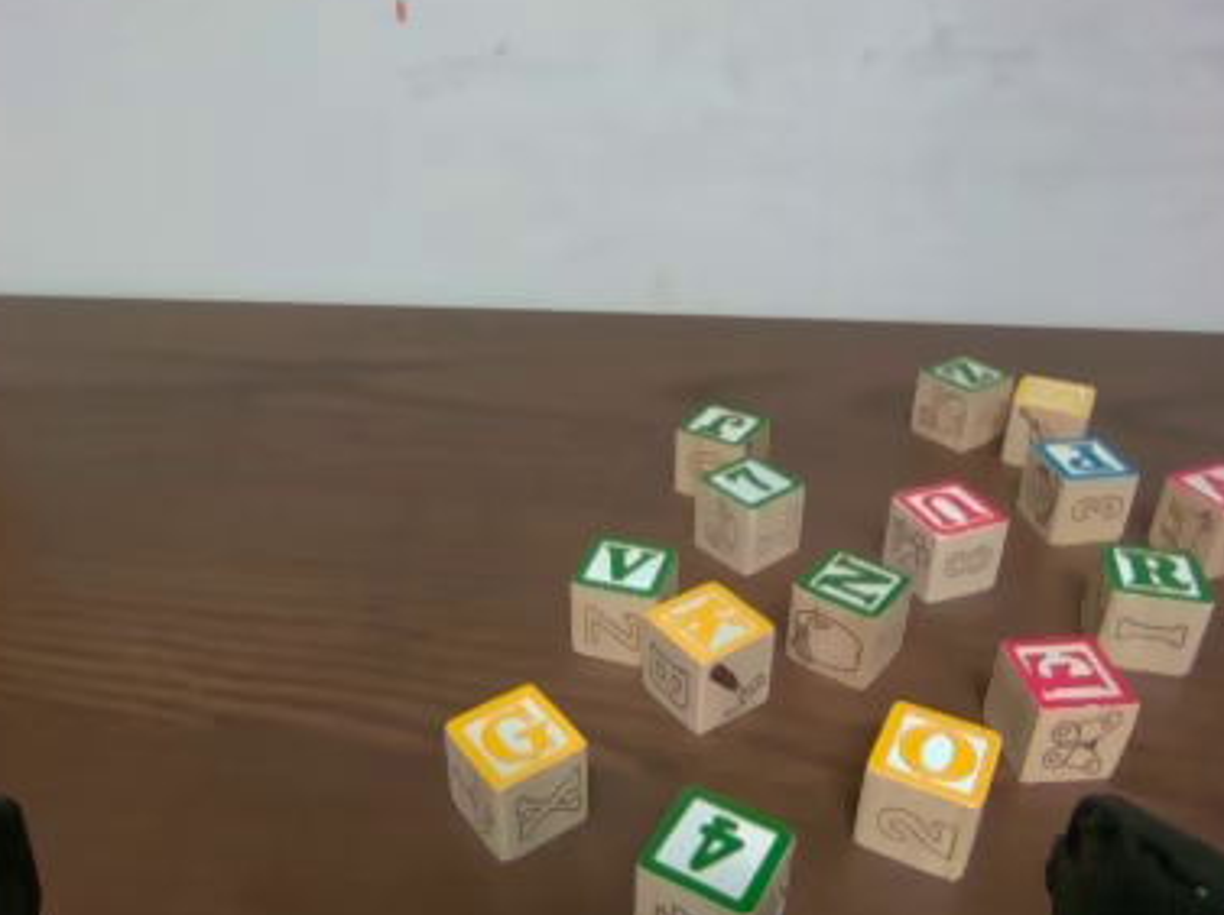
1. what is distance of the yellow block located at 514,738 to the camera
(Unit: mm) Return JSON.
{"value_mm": 290}
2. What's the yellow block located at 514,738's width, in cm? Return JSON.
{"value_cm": 3}
